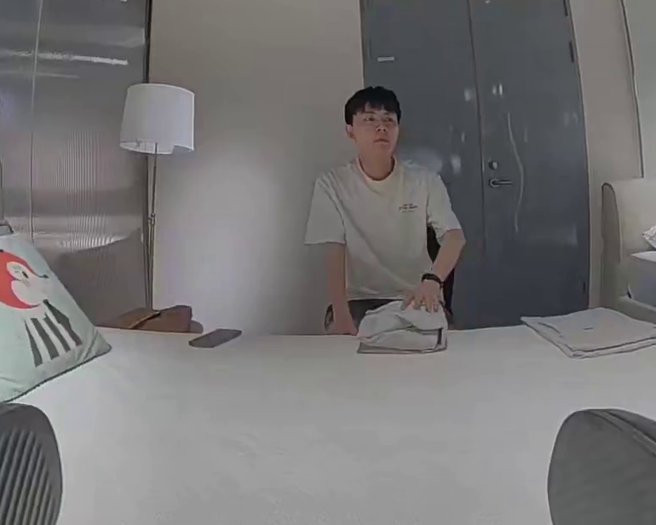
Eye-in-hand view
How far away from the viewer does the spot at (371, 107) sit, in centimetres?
157.5 centimetres
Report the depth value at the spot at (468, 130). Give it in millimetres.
2777 millimetres
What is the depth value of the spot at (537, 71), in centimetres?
272.4 centimetres
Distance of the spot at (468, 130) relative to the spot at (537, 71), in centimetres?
63.0 centimetres
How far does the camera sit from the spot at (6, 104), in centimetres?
145.5 centimetres
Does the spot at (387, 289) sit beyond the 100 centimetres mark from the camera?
yes
